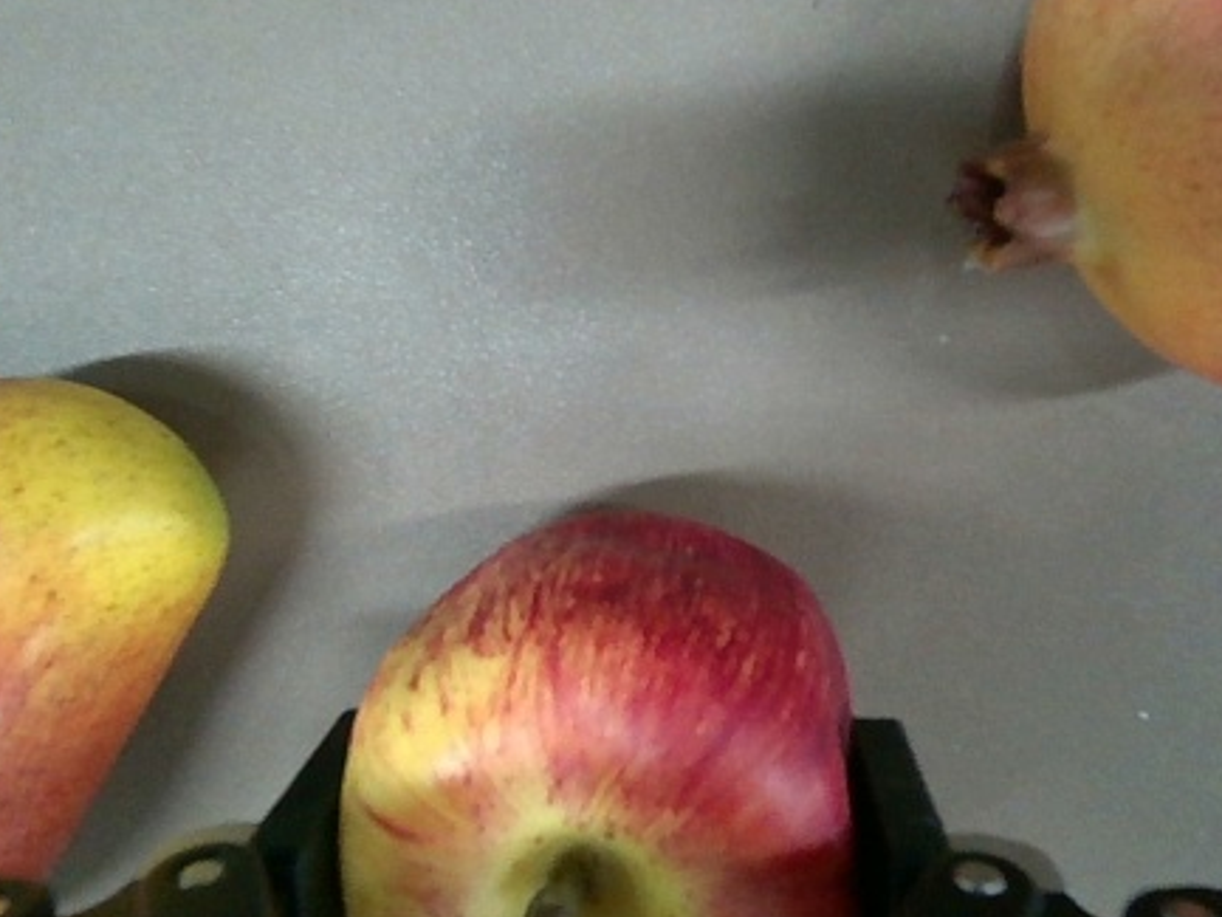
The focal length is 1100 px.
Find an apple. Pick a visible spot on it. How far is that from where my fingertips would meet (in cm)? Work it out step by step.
Where the fingertips would meet: at (620, 800), depth ≈ 16.4 cm
Apple: at (602, 856), depth ≈ 12.0 cm
Forward = object depth − fingertip depth = 12.0 − 16.4 = -4.4 cm
Right of the fingertips ≈ 0.1 cm
Down from the fingertips ≈ -1.1 cm
Straight-line distance = √(forward² + right² + down²) = √((-4.4)² + 0.1² + (-1.1)²) = 4.5 cm
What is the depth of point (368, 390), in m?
0.18
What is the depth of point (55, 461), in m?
0.14
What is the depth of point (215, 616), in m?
0.18
